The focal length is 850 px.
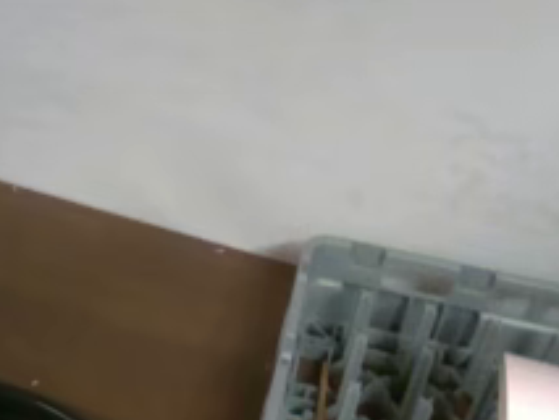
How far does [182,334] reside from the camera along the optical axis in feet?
2.506

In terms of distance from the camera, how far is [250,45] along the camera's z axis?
75.3cm

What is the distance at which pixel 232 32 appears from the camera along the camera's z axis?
0.752 meters

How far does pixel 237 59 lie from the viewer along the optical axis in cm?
76.2

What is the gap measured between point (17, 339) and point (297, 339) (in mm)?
246

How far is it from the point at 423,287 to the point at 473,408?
0.123 meters

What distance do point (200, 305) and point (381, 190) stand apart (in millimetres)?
200

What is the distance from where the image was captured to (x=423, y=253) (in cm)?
81.9

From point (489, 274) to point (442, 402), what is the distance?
11.7 cm

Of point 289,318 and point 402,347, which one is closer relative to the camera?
point 289,318

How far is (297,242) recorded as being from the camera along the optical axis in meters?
0.851

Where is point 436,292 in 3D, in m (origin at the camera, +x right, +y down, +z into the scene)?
(0.138, 0.074, 0.755)

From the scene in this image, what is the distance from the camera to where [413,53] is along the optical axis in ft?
2.353

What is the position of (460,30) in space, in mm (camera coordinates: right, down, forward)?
(143, -142, 697)

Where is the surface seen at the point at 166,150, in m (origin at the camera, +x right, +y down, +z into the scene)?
(-0.111, -0.056, 0.835)

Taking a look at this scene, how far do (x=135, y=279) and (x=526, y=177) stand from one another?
0.371 metres

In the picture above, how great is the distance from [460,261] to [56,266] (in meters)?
0.387

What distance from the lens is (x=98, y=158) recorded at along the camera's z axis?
0.864 meters

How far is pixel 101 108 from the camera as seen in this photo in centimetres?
83.1
